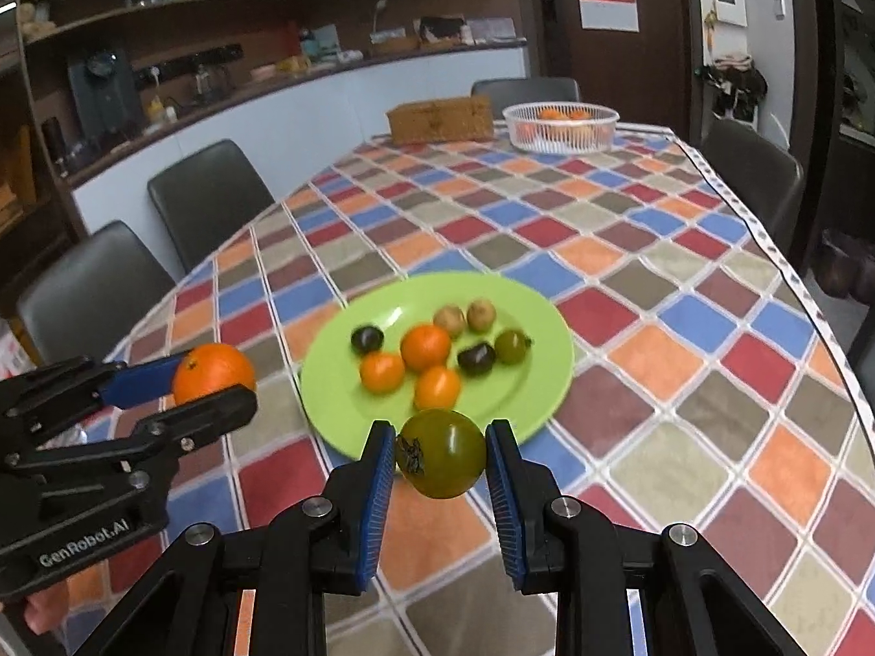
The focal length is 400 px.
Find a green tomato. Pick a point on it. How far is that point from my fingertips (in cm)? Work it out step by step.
Where the fingertips would meet: pixel (443, 434), depth ≈ 12.9 cm
Green tomato: pixel (442, 452), depth ≈ 10.8 cm
Forward = object depth - fingertip depth = 10.8 - 12.9 = -2.1 cm
Right of the fingertips ≈ 0.0 cm
Down from the fingertips ≈ -0.1 cm
Distance = √(forward² + right² + down²) = √((-2.1)² + 0.0² + (-0.1)²) = 2.1 cm
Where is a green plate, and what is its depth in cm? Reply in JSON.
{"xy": [538, 396], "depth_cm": 26.7}
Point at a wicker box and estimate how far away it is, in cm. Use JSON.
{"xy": [439, 118], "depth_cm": 87.2}
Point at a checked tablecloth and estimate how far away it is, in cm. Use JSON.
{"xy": [661, 383], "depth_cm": 27.6}
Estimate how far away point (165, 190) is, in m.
0.870
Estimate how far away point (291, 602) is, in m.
0.049
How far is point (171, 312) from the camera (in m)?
0.483
